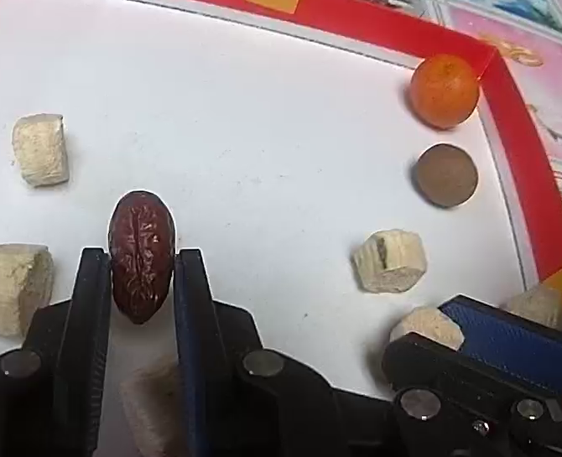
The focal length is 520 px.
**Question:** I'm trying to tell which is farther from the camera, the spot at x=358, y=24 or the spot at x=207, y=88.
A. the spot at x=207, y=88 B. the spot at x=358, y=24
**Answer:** B

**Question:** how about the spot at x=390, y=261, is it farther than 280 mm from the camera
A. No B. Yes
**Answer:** A

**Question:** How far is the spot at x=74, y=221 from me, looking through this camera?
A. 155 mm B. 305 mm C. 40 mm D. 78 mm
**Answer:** A

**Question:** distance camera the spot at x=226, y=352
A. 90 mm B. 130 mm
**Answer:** A

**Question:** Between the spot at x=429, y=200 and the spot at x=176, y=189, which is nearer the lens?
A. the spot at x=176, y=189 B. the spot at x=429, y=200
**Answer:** A

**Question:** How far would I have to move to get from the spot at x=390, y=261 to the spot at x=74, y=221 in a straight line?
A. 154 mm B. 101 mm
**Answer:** B

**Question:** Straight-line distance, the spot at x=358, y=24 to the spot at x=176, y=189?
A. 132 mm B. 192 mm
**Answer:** A

